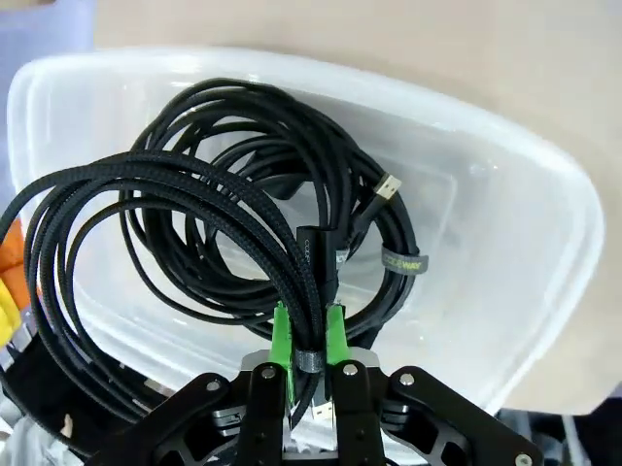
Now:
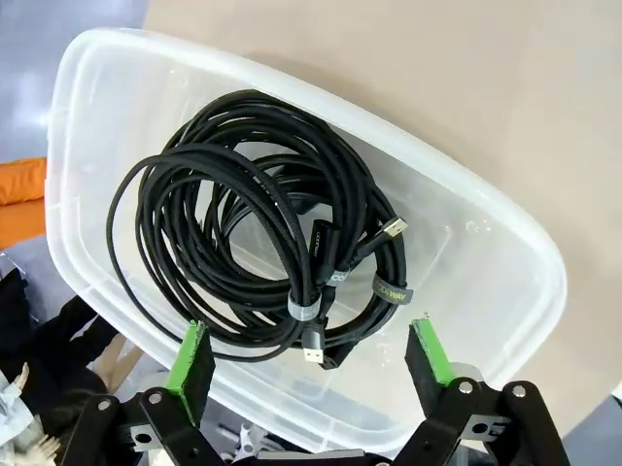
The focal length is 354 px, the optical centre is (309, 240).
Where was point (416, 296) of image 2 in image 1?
[433, 260]
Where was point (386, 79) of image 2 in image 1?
[346, 35]
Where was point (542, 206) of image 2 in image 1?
[549, 134]
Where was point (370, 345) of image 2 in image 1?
[398, 324]
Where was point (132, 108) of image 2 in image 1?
[95, 133]
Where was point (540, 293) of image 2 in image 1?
[572, 225]
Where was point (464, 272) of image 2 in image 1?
[481, 225]
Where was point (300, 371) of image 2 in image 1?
hidden
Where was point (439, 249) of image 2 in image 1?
[449, 206]
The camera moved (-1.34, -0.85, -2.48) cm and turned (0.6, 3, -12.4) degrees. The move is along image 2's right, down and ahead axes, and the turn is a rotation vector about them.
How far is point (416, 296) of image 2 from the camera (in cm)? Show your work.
Match in image 1: (433, 260)
Lens distortion: too large to triangulate
Depth by eye: about 28.5 cm
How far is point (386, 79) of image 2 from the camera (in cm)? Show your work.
Match in image 1: (346, 35)
Lens distortion: too large to triangulate
Depth by eye: about 22.9 cm
